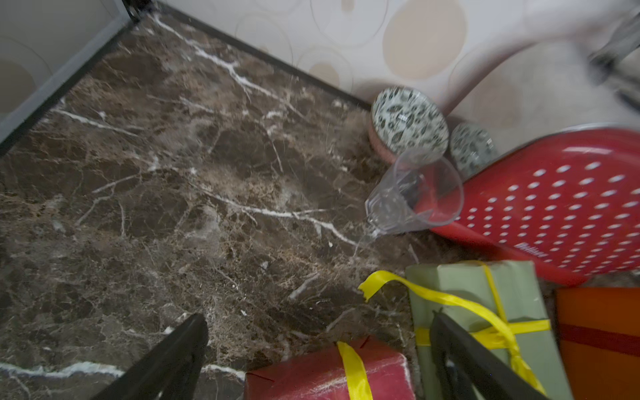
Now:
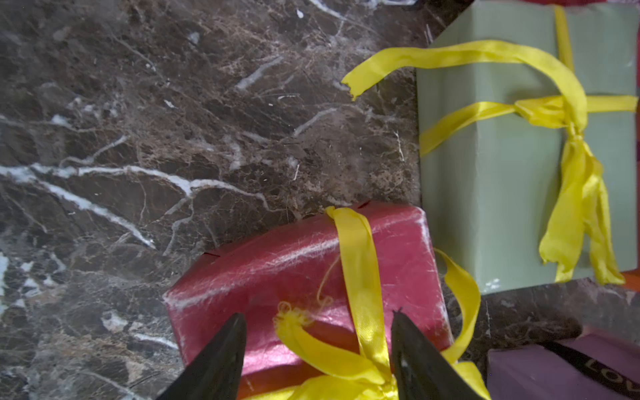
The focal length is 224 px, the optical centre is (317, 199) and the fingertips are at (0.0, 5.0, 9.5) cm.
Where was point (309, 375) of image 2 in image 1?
out of view
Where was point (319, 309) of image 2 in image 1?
out of view
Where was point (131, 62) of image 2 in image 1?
[223, 284]
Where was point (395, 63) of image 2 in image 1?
[391, 277]
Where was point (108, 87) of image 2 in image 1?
[206, 303]
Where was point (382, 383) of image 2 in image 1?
out of view
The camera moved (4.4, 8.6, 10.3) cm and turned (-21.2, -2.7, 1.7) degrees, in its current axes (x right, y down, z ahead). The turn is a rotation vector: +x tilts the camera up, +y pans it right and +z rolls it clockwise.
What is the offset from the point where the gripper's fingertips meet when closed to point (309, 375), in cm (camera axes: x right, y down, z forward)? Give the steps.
Same point in image 1: out of view, so can't triangulate
Estimated depth ≈ 10.4 cm
Right of the camera ≈ -0.4 cm
Down from the camera ≈ 7.6 cm
Offset = (right, down, depth) - fingertips = (-0.4, 7.6, 10.4) - (0.0, 5.0, 9.5) = (-0.4, 2.6, 0.9) cm
If I closed now, would that point be between the fingertips? no
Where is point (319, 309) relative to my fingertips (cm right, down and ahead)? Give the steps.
Same point in image 1: out of view, so can't triangulate
Estimated depth ≈ 10.5 cm
Right of the camera ≈ 0.1 cm
Down from the camera ≈ 4.8 cm
Offset = (right, down, depth) - fingertips = (0.1, 4.8, 10.5) - (0.0, 5.0, 9.5) = (0.1, -0.2, 1.0) cm
If I closed now, would that point be between the fingertips? maybe
